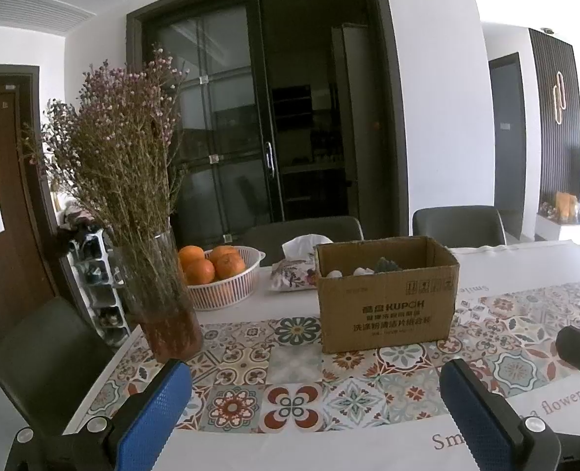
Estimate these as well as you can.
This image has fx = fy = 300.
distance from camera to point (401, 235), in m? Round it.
1.68 meters

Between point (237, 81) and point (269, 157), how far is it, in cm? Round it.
51 centimeters

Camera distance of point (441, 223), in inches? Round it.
36 inches

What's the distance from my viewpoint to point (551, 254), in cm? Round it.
71 centimeters

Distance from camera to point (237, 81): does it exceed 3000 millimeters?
no

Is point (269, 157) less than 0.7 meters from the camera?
no

